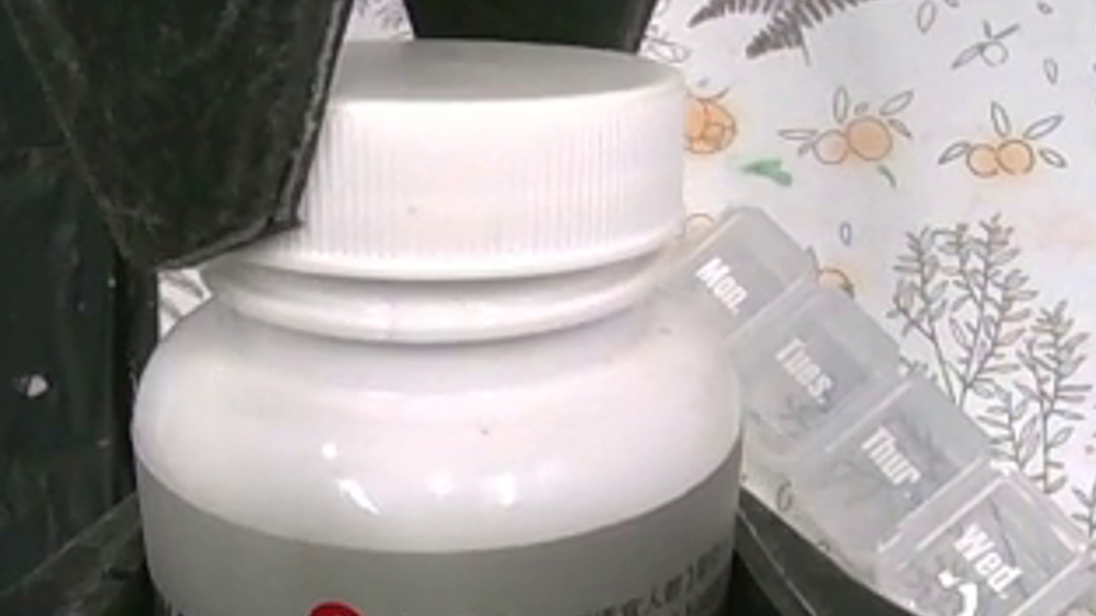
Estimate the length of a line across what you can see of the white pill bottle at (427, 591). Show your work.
Actual span ≈ 4.4 cm
Endpoints: (159, 591), (723, 591)
Span in pixels = 723 − 159 = 564 px
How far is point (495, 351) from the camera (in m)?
0.097
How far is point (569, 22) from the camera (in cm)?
12.3
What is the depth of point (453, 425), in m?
0.096
